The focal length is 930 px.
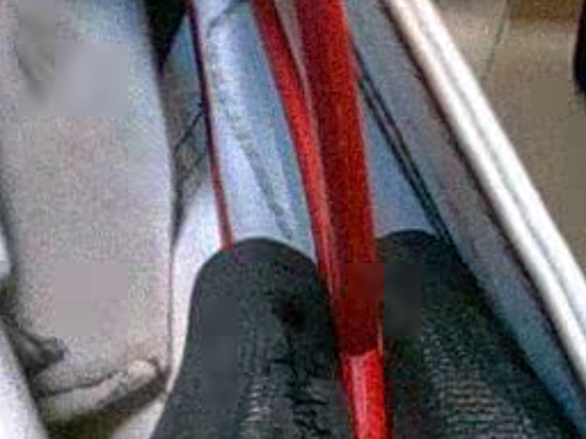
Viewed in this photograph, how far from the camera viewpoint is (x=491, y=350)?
0.071 metres

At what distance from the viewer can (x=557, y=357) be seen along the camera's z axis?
69mm

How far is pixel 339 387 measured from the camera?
2.74 inches

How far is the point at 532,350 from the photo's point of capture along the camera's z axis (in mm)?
72

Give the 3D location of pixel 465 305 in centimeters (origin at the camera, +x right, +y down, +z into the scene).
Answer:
(1.4, 0.7, 7.5)

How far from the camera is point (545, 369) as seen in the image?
0.231ft

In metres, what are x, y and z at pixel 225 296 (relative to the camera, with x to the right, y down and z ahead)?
(-0.006, 0.006, 0.077)

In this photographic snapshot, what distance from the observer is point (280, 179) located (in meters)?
0.105

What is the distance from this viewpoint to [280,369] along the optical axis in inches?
2.69

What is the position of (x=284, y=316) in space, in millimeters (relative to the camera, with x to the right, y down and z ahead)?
(-1, 8, 74)

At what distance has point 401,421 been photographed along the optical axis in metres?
0.068

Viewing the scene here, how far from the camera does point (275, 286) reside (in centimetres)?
7.7
